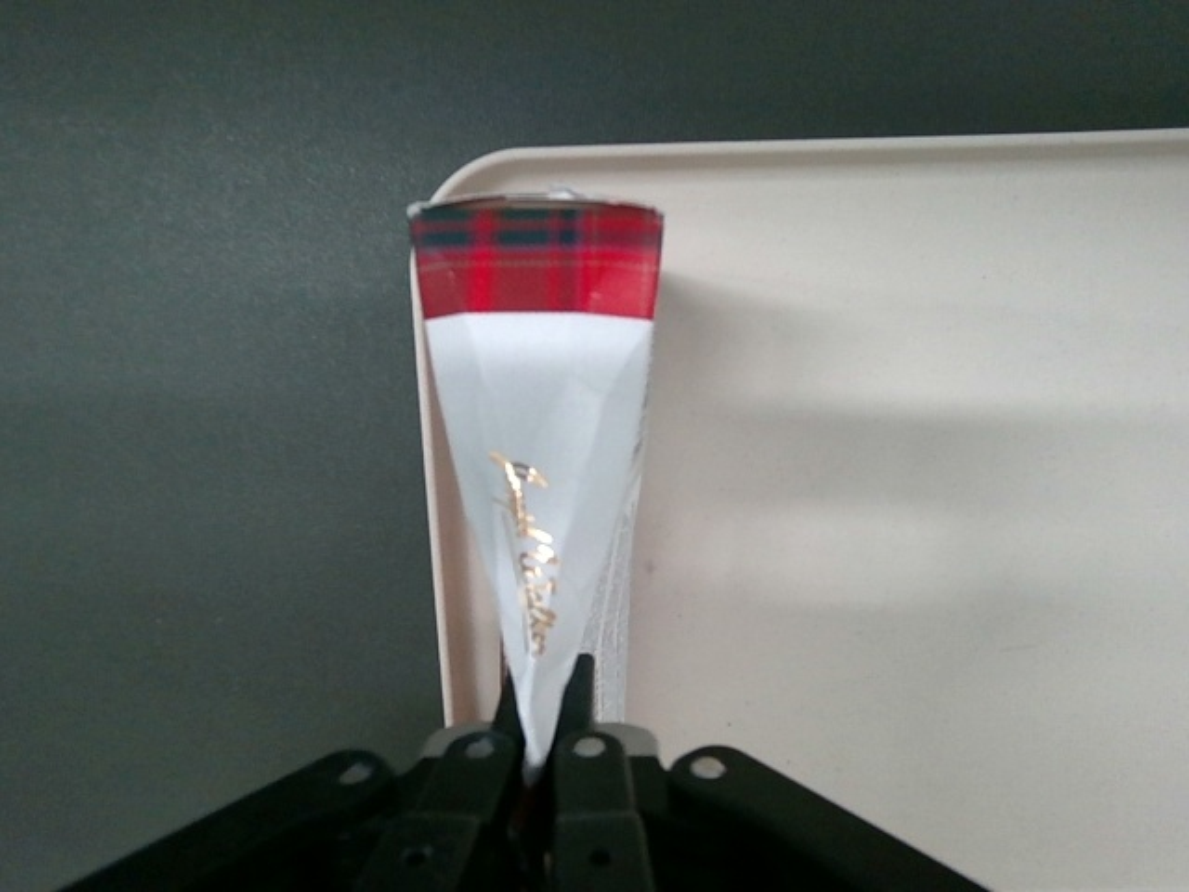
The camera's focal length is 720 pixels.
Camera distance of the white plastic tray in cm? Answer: Approximately 23.2 cm
